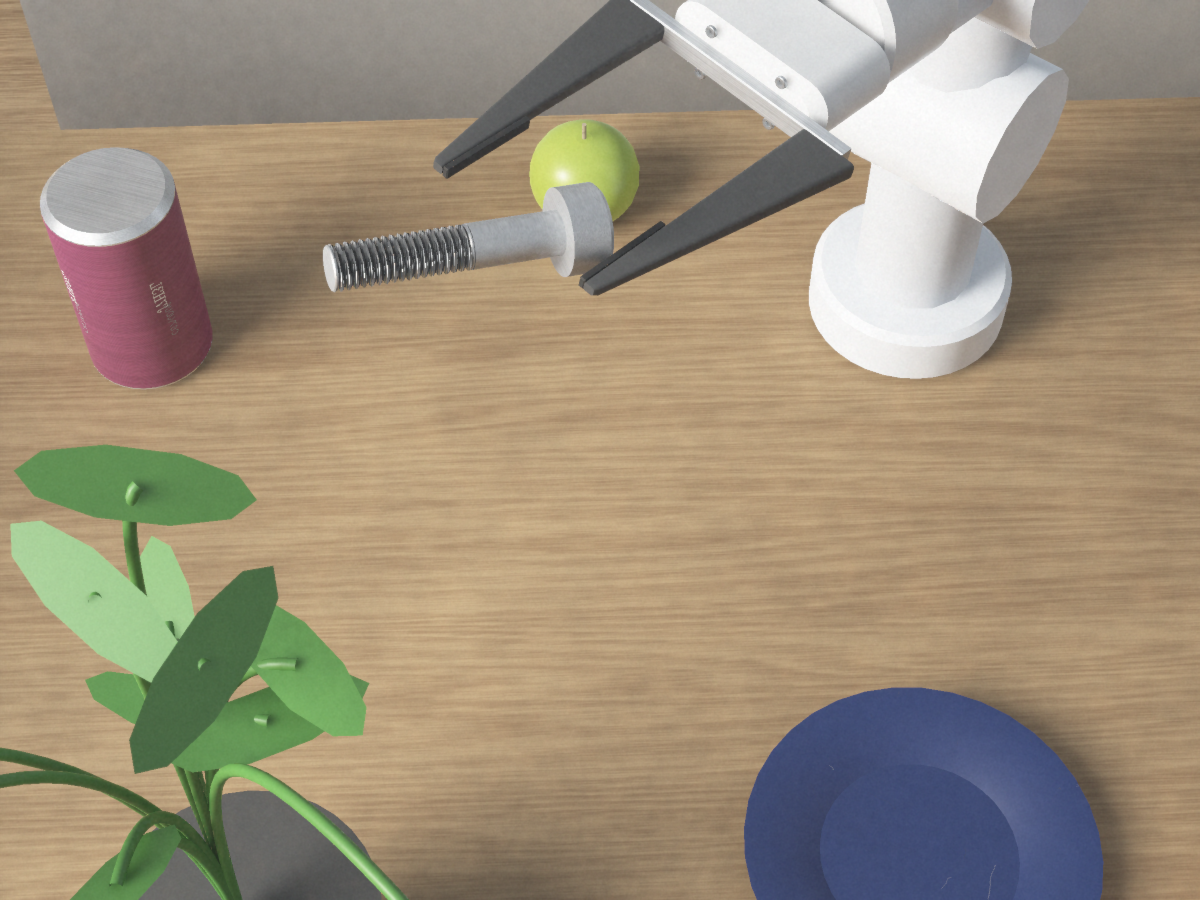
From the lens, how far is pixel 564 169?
1.050 metres

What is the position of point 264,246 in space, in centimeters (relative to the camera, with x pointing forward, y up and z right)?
(108.4, 11.5, -19.0)

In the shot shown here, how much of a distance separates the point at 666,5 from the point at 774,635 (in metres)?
0.590

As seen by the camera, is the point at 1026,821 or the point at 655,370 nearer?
the point at 1026,821

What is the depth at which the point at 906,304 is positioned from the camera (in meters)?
1.010

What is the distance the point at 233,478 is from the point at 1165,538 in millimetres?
581

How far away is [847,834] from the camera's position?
0.870 m

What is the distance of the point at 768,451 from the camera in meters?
1.001

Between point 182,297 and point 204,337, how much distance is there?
0.043 meters

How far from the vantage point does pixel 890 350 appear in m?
1.008

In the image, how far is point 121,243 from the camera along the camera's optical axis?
3.048 ft

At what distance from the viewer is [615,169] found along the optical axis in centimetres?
105.3

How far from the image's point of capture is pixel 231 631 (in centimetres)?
51.5

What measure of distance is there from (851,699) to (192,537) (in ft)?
1.114

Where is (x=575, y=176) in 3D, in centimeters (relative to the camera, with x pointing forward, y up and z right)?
(104.9, 15.0, -1.3)

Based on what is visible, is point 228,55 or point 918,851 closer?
point 918,851

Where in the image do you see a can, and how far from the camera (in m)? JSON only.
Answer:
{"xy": [128, 266], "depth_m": 0.943}

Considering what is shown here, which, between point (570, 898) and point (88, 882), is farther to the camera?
point (570, 898)
